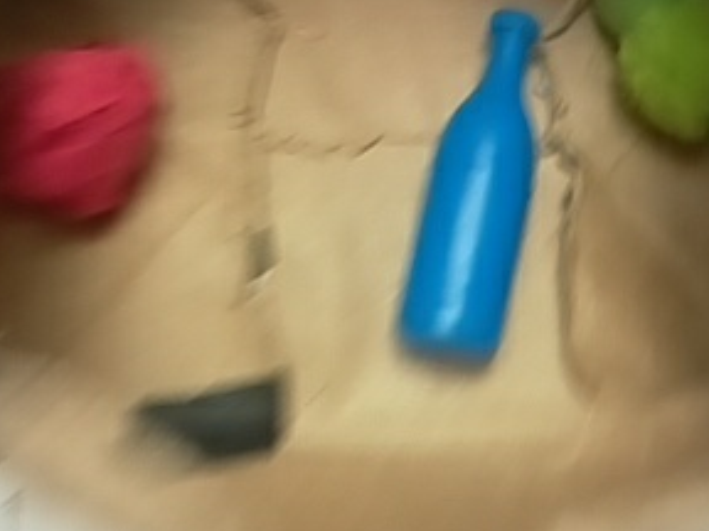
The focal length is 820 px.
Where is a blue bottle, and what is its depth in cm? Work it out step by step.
Pixel: (483, 173)
Edges: (432, 175), (530, 196)
Size in pixels = √((530 - 432)² + (196 - 175)²) = 100 px
Actual size ≈ 3.1 cm
Depth = focal length · actual size / size in pixels = 820 · 3.1 / 100 = 25.4 cm
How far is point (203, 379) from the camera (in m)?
0.252
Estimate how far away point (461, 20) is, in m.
0.269
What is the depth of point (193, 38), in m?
0.264
